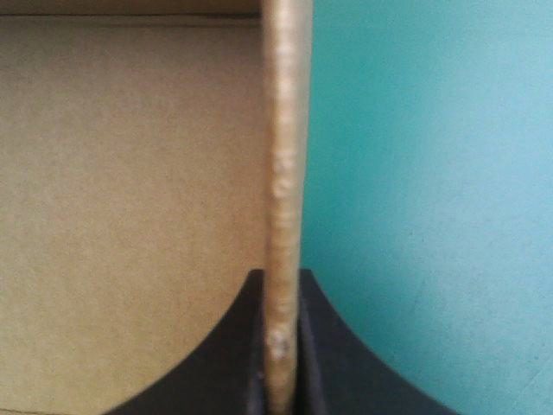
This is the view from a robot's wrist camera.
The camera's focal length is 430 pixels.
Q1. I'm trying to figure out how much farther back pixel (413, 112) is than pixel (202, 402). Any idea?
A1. About 11.9 inches

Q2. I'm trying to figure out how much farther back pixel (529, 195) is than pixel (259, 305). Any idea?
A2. About 8.4 inches

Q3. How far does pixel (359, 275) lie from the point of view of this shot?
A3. About 13.0 inches

